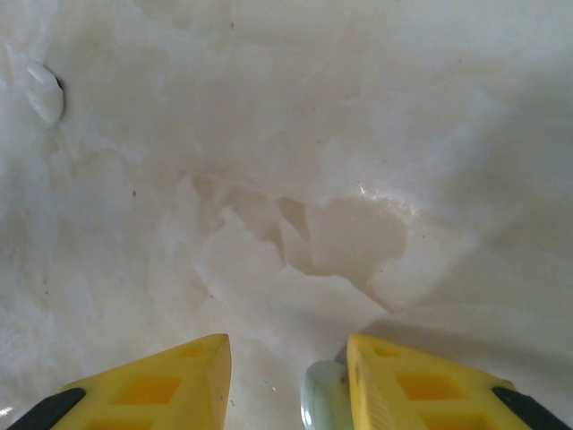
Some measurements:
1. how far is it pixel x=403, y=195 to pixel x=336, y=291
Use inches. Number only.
1.3
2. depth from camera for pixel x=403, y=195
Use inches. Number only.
3.7
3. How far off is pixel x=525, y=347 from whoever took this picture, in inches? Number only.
3.2
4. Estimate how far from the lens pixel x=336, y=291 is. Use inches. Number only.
4.1
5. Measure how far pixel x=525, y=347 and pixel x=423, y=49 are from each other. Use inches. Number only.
3.0
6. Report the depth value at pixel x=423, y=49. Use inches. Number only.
3.5
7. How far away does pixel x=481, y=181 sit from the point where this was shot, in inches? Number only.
3.3
